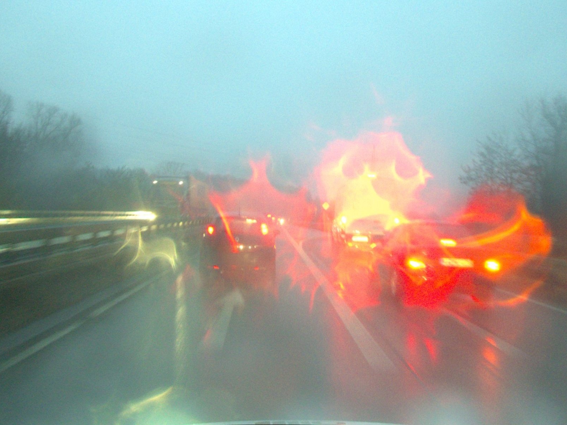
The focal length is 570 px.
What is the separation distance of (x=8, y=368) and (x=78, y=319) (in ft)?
7.39

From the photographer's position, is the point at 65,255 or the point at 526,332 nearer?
the point at 526,332

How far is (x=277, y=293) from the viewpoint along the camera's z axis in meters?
10.9

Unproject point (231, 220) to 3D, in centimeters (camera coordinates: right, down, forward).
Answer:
(-101, 16, 1113)

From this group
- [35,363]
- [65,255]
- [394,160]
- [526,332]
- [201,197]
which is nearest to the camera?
[35,363]

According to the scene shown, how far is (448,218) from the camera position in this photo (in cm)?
901

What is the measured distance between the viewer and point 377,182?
1904 cm

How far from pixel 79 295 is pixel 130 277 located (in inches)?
108

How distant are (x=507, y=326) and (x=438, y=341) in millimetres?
1029

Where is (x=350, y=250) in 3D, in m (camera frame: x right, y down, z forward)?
(2.22, 1.19, 18.92)

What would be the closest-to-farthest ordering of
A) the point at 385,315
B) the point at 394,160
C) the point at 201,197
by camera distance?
the point at 385,315
the point at 201,197
the point at 394,160

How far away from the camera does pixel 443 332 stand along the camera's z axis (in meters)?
8.84

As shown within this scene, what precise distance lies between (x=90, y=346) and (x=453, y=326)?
5320 mm

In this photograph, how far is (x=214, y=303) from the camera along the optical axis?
36.0ft

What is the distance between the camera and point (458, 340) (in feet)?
28.7

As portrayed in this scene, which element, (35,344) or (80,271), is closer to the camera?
(35,344)

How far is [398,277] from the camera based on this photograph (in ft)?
29.7

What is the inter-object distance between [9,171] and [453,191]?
42.3 m

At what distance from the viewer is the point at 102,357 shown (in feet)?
19.2

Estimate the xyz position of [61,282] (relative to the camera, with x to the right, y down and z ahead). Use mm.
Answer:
(-3970, 1185, 10149)

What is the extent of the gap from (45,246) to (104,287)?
1.21 m

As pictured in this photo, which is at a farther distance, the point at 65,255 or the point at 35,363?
the point at 65,255

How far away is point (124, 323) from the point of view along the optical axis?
7508mm
